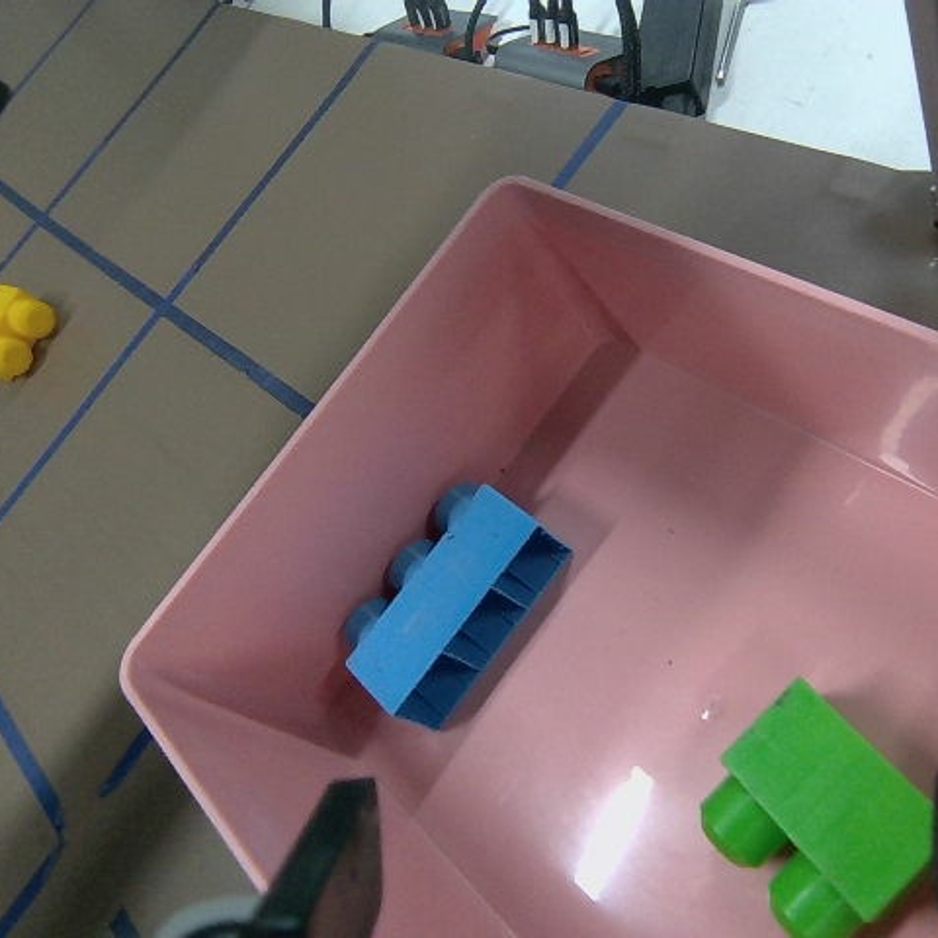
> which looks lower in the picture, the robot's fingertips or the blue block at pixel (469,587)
the robot's fingertips
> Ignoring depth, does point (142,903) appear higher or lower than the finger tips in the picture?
lower
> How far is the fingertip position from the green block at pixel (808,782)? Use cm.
13.8 cm
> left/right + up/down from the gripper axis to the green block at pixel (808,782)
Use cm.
right 5.7 cm / down 5.2 cm
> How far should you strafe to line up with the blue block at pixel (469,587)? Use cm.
left 5.9 cm
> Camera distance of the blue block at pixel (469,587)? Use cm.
36.7 cm
